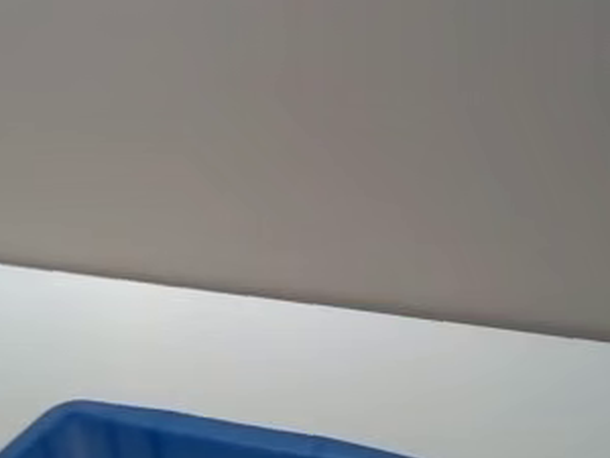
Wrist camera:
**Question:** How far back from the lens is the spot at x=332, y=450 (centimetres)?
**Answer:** 31.2 centimetres

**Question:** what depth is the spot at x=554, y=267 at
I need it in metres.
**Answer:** 0.528 metres

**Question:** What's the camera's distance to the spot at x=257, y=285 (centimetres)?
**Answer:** 61.9 centimetres

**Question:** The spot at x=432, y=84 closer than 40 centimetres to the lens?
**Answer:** nope

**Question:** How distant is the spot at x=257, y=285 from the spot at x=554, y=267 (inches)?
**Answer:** 8.7 inches

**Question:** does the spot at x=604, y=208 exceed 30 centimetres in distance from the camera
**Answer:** yep

